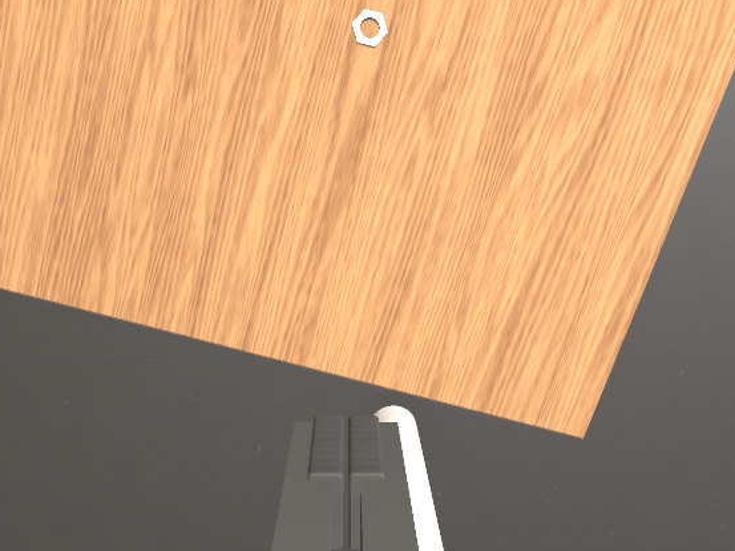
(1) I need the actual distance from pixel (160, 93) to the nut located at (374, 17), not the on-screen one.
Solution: around 14.3 cm
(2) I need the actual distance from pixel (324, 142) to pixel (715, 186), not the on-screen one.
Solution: around 92.6 cm
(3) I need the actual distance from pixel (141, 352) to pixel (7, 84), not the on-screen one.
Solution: around 79.3 cm
